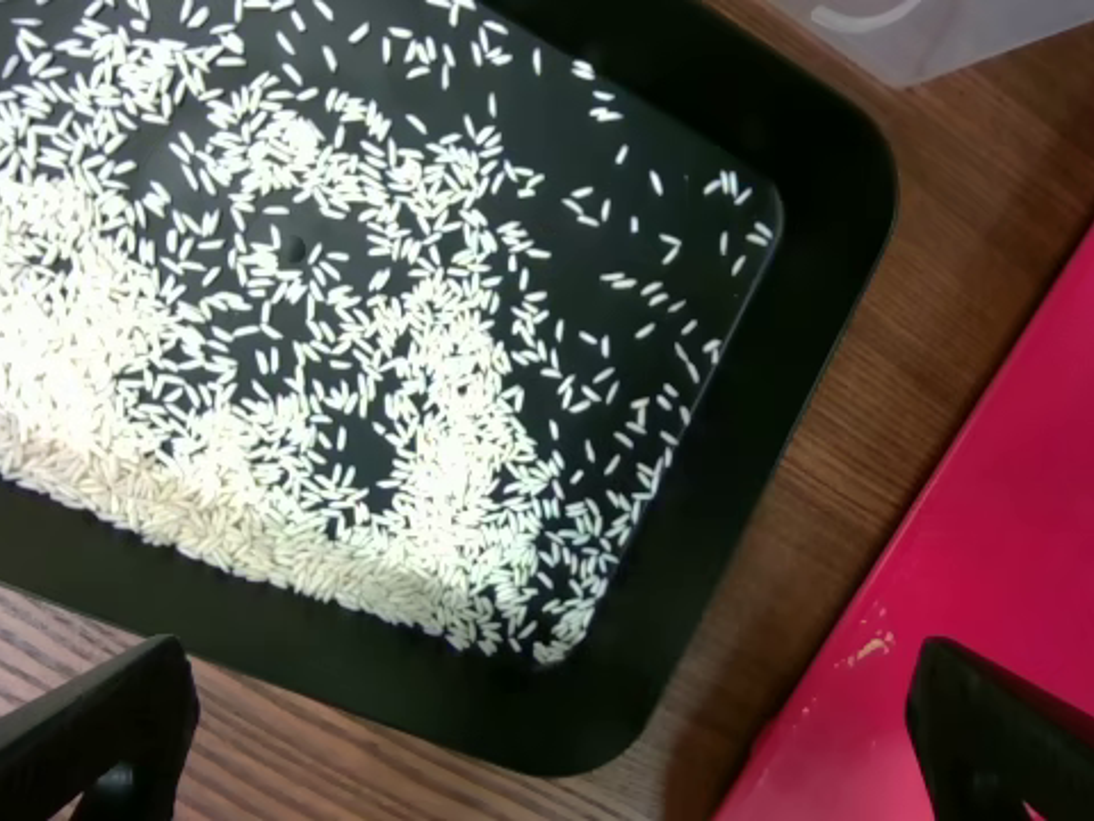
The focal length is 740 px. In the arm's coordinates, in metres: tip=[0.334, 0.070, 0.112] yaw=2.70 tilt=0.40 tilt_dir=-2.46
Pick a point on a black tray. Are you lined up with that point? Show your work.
Black tray: pixel (548, 719)
Going straight down, the gripper lands at: (477, 490)
Gap right in the image: about 0.018 m
Gap up in the image: about -0.062 m
Image right, in the arm's axes = (cos(yaw), sin(yaw)) = (cos(2.70), sin(2.70)) = (-0.904, 0.427)
Image up, in the arm's axes = (-sin(yaw), cos(yaw)) = (-0.427, -0.904)
Move = gap right * image right + gap up * image up = 0.018 * (-0.904, 0.427) + (-0.062) * (-0.427, -0.904) = (0.010, 0.064) m
Target = tip + move = (0.334, 0.070) + (0.010, 0.064) = (0.344, 0.134) m
Length of the move = sqrt(0.010^2 + 0.064^2) = 0.065 m
Lined up (within 0.02 m)? 0.065 >= 0.02, so no
